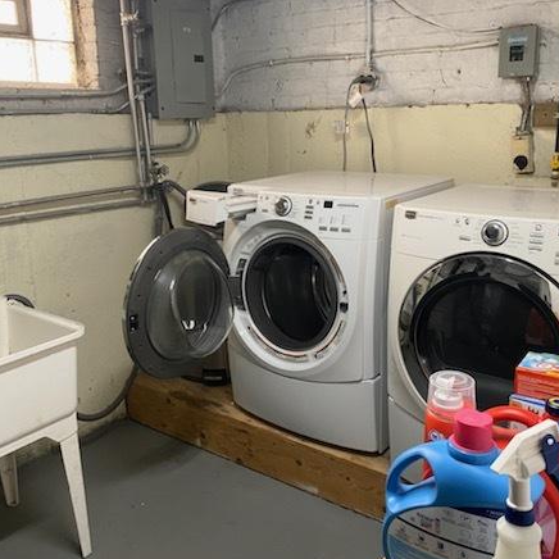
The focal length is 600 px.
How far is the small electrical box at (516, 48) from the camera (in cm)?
236.9
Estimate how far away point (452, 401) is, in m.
0.941
